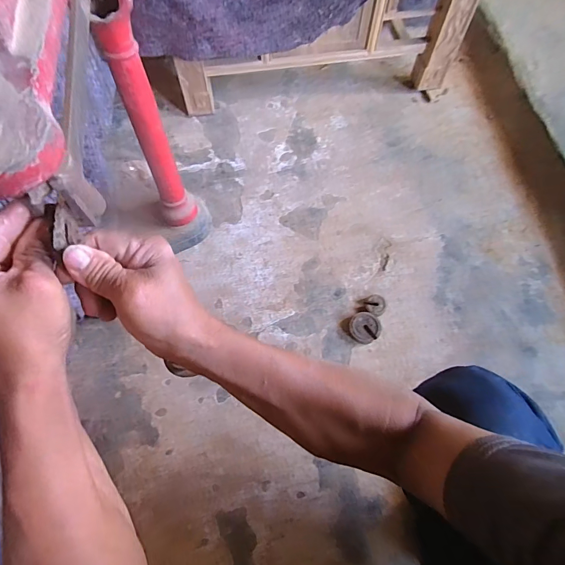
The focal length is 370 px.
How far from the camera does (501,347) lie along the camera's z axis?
2.598 feet

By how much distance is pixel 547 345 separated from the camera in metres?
0.788

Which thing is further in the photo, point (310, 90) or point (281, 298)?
point (310, 90)

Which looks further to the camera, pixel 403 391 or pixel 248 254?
pixel 248 254

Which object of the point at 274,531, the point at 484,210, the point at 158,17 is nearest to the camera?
the point at 274,531

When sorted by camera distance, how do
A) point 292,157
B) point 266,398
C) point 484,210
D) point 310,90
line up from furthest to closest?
point 310,90 → point 292,157 → point 484,210 → point 266,398

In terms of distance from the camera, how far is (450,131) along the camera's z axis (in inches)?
42.50

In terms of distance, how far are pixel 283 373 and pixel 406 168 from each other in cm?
89.1

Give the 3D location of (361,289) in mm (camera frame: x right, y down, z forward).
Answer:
(185, 16, 864)

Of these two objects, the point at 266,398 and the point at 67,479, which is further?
the point at 266,398

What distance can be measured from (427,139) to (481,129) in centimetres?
15.0

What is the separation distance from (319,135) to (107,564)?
1.071 meters

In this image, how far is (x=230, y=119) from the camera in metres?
1.097

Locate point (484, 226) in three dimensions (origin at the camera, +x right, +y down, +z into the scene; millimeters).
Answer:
(504, -141, 926)

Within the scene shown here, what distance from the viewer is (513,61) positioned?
43.72 inches

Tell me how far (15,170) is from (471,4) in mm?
1143

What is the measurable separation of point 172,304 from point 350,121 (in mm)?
1011

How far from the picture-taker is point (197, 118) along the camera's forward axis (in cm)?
110.1

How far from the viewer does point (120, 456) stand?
710mm

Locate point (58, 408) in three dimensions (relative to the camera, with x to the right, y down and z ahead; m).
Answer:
(-0.157, 0.088, 0.251)

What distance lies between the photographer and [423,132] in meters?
1.082

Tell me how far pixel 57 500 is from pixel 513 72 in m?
1.391

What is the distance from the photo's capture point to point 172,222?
79.0cm
